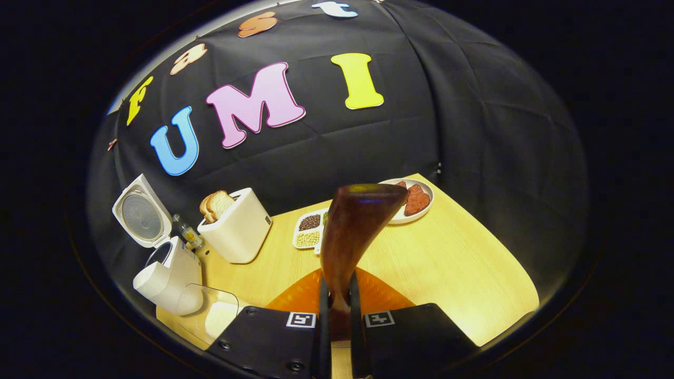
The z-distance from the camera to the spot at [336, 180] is 27.7in.
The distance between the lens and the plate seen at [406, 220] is 14.5in.
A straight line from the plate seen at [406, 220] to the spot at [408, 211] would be 1.5in long.
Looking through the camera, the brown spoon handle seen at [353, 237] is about 3.0in away.
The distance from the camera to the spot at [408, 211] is 15.6in.
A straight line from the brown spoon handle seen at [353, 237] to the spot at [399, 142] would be 27.9in long.
